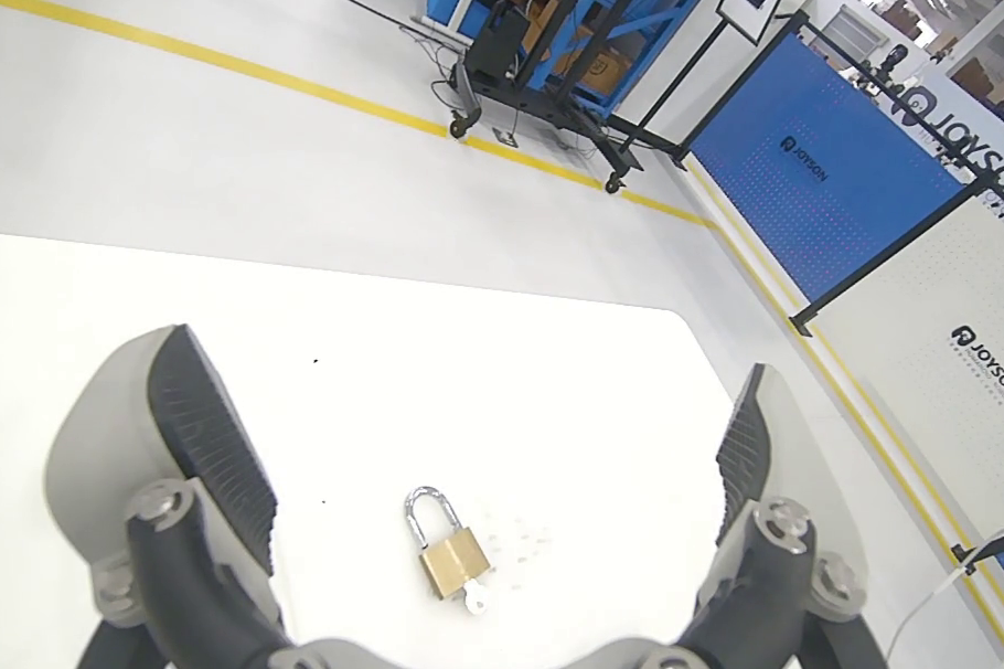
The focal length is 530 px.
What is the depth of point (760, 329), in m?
2.814
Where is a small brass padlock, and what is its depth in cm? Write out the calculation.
Location: (455, 561)
Edges: (418, 488), (480, 613)
Size in the image = sqrt((480 - 418)^2 + (613 - 488)^2) = 140 px
Physical size: about 9.7 cm
Depth = focal length * physical size / size in the image = 530 * 9.7 / 140 = 36.7 cm
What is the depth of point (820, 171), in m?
3.039
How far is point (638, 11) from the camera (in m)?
2.656
